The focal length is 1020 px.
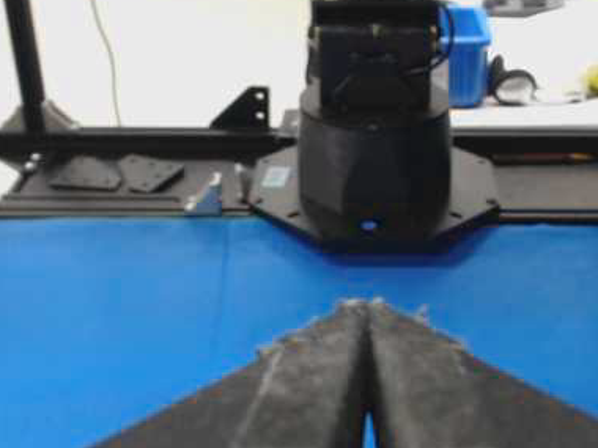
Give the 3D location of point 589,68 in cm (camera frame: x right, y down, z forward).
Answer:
(31.2, -16.8, 109.4)

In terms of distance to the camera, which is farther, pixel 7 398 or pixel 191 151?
pixel 191 151

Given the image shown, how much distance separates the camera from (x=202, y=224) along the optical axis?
29.50 inches

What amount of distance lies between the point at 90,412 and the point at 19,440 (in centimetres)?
4.0

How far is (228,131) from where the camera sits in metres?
0.866

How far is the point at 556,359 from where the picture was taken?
0.590 m

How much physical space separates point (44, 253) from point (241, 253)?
0.451 ft

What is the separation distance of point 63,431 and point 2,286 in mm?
162

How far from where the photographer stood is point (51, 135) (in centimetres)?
87.4

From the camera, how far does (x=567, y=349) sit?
0.598 metres

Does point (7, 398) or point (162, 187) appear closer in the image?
point (7, 398)

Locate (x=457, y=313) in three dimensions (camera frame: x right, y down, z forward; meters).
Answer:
(0.099, 0.056, 0.633)

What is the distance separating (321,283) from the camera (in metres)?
0.665

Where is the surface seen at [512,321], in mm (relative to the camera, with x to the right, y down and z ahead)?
(132, 60, 625)

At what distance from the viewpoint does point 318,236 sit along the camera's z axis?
0.686 meters

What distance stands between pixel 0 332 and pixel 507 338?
0.312 m

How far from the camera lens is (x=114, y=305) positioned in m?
0.663

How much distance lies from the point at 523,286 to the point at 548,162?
187 mm

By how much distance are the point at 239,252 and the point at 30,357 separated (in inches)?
6.29

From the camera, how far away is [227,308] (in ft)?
2.123
